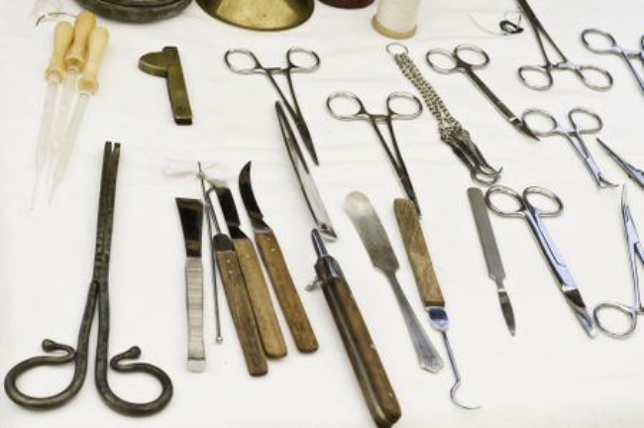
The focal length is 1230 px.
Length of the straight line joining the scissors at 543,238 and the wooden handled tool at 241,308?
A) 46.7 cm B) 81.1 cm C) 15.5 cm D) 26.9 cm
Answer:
D) 26.9 cm
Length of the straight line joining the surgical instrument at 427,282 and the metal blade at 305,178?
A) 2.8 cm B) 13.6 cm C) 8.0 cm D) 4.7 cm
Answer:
B) 13.6 cm
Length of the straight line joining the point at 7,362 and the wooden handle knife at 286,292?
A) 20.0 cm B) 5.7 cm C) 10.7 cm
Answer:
A) 20.0 cm
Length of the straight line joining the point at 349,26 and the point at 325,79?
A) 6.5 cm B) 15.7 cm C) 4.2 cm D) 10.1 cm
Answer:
D) 10.1 cm
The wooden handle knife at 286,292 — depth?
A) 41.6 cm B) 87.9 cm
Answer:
B) 87.9 cm
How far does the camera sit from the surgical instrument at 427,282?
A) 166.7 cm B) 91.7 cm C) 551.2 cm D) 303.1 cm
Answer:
B) 91.7 cm
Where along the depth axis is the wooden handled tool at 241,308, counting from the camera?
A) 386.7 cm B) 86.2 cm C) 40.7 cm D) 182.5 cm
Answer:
B) 86.2 cm
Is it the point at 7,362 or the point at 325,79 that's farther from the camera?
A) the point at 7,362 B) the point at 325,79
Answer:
B) the point at 325,79
